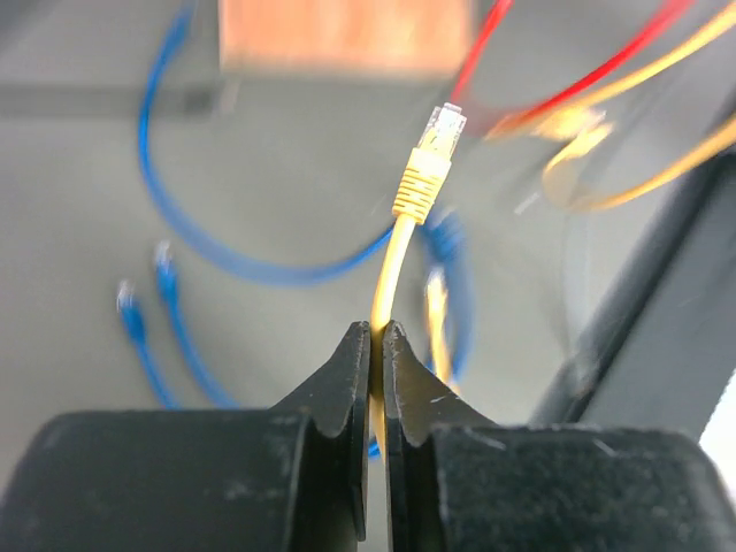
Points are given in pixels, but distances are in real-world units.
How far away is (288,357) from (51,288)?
18.1cm

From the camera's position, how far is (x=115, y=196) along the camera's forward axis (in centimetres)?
34.3

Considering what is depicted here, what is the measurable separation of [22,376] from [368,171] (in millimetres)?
305

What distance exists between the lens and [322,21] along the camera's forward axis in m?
0.382

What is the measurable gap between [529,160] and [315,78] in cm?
21.1

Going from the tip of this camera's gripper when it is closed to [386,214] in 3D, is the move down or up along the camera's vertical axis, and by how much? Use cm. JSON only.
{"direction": "up", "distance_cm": 7.3}

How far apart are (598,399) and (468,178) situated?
237 mm

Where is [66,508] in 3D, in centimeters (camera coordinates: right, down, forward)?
(-2.1, 1.6, 3.0)

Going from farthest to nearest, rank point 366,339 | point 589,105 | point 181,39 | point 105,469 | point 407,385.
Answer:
point 589,105 → point 181,39 → point 366,339 → point 407,385 → point 105,469

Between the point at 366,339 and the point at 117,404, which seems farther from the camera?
the point at 117,404

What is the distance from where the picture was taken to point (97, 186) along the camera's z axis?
34.1cm

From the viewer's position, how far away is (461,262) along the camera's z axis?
0.400m

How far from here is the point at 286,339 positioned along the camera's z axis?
36.1 cm

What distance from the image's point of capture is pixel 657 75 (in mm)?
469

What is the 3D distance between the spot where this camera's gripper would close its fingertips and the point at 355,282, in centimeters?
22.9

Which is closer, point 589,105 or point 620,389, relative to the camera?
point 620,389

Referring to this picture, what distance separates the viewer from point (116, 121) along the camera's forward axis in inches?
13.73

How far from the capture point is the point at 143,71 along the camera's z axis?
356 mm

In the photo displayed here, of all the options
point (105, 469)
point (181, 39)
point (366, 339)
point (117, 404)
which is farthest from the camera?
point (181, 39)

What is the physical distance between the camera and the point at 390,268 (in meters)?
0.139

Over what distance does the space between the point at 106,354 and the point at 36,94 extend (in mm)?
205

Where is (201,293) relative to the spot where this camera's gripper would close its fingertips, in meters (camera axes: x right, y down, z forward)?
(-0.135, -0.006, 0.201)

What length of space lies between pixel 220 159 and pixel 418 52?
19.8 centimetres

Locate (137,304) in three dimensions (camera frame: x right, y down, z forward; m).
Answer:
(-0.180, 0.021, 0.339)

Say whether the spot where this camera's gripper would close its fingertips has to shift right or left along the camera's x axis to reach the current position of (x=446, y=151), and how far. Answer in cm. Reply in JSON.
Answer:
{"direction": "right", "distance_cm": 2.3}

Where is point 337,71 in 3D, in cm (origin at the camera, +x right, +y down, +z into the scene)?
(-3.2, -17.9, 39.0)

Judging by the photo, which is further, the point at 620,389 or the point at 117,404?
the point at 620,389
